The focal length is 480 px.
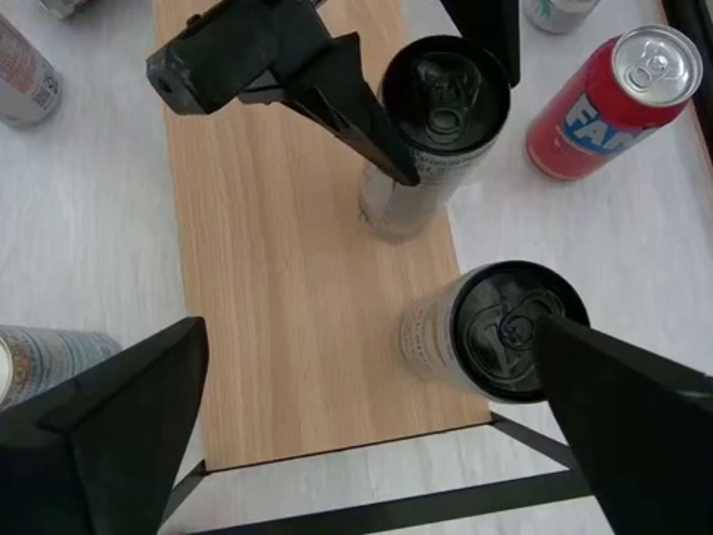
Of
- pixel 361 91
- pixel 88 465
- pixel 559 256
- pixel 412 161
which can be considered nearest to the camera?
pixel 88 465

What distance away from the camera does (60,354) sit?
0.282 m

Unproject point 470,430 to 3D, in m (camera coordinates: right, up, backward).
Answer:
(0.087, -0.125, -0.376)

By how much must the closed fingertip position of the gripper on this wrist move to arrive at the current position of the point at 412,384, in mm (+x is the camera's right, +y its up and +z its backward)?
(33, -62, -225)

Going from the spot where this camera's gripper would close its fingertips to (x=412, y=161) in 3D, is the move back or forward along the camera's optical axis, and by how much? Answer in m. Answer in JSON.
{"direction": "forward", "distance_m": 0.092}

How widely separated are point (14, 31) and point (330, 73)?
31.9 cm

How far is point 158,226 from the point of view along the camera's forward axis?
1.273 ft

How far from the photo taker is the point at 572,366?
9.9 centimetres

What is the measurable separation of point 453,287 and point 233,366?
0.189 m

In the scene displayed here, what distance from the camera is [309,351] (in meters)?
0.335

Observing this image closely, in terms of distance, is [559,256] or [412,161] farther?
[559,256]

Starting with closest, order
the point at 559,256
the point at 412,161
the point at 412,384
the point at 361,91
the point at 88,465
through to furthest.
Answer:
1. the point at 88,465
2. the point at 361,91
3. the point at 412,161
4. the point at 412,384
5. the point at 559,256

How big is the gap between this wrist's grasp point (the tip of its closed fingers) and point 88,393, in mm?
60

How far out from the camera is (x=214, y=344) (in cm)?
33.2

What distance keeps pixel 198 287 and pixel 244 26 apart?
0.762 feet

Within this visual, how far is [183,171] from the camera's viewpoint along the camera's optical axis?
35.0 centimetres

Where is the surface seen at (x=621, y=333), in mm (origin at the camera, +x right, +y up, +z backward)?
(212, -53, -397)

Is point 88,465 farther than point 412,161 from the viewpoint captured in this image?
No

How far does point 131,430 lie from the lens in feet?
0.226

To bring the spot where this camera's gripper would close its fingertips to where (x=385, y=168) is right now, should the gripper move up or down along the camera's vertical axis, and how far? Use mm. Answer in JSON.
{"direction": "up", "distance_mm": 60}

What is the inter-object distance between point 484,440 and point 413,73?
28.5 cm

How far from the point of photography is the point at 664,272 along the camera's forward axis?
40.8 cm

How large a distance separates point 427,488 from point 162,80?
336mm

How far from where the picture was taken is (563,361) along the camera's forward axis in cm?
10.2

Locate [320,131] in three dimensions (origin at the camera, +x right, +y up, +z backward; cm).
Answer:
(-2.8, 10.2, -36.2)

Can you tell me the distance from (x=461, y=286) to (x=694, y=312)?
12.39 inches

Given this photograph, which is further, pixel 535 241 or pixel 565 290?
pixel 535 241
